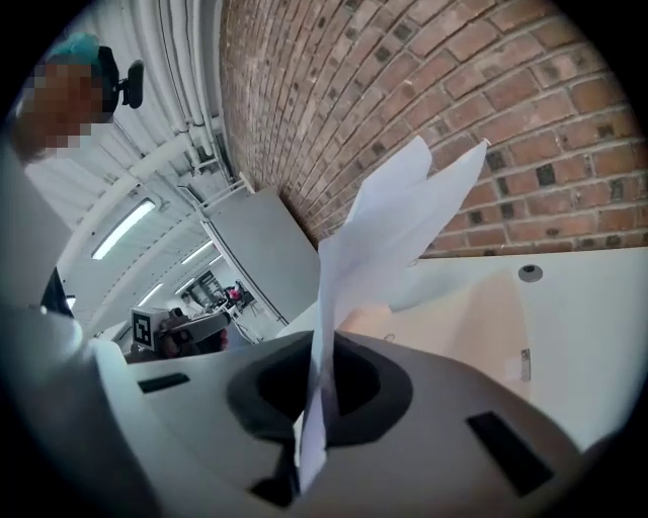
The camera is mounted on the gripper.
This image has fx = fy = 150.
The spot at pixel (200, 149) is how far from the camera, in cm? 128.7 cm
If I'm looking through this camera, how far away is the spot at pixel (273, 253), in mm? 1021 mm
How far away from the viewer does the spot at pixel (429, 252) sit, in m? 0.475 m
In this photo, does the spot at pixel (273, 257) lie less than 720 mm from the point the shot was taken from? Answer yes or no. No
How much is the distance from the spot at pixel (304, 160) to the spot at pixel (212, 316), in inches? 29.8 in
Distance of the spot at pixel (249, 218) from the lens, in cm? 96.6 cm
